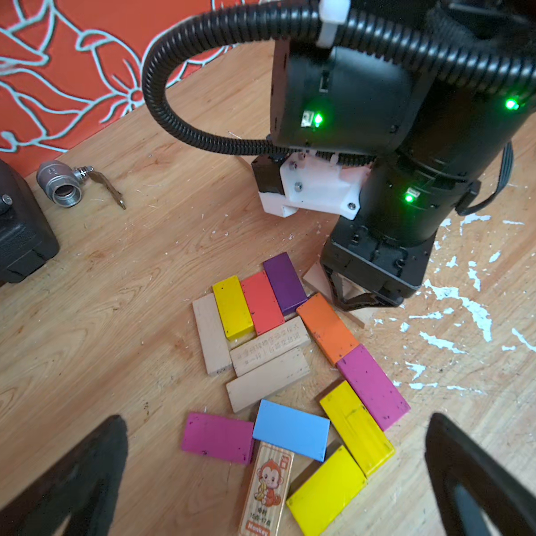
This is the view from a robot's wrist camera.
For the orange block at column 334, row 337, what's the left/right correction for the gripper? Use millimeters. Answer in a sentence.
For the fingers to line up with the orange block at column 334, row 337, the hand should shift 55 millimeters to the right.

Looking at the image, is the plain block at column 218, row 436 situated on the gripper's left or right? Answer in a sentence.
In this image, the plain block at column 218, row 436 sits on the gripper's left.

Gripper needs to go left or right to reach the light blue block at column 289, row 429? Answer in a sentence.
Relative to my fingers, the light blue block at column 289, row 429 is on my right.

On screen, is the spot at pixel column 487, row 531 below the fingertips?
Yes.

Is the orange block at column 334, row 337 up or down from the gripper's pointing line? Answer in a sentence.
In the tool frame, the vertical direction toward the orange block at column 334, row 337 is down.

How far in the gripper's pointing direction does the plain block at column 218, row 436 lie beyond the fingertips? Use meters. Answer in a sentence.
Depth-wise, along the approach, the plain block at column 218, row 436 lies in front of the fingers by 0.102 meters.

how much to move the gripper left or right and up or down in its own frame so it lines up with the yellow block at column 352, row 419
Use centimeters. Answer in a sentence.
To line the gripper up with the yellow block at column 352, row 419 in its own frame, it should move 6.2 centimeters to the right and 13.1 centimeters down.

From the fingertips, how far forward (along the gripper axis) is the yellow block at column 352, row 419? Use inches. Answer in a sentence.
The forward offset of the yellow block at column 352, row 419 from the gripper's fingertips along the tool axis is 3.9 inches.

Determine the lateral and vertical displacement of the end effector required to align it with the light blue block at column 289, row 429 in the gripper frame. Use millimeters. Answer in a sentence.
The in-plane displacement from the gripper axis to the light blue block at column 289, row 429 amounts to 12 millimeters to the right and 141 millimeters down.

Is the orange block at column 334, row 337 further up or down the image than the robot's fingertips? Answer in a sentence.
In the image, the orange block at column 334, row 337 appears further up.

